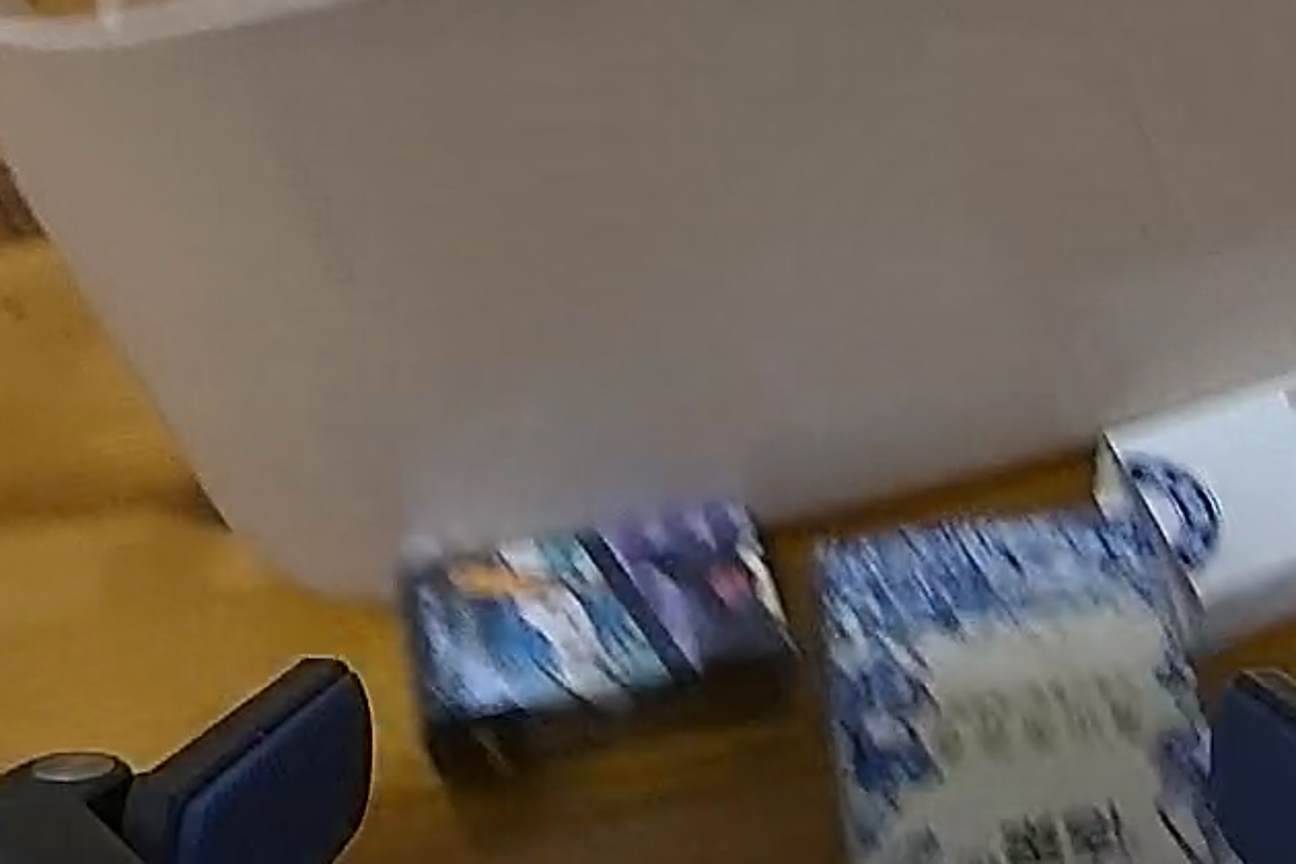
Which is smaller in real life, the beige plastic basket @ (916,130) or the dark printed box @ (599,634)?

dark printed box

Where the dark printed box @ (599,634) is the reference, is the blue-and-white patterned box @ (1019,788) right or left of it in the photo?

right

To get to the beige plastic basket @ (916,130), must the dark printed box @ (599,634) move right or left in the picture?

right

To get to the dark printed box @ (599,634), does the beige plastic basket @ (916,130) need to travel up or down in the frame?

down

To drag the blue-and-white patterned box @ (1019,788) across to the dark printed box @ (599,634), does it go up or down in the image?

up

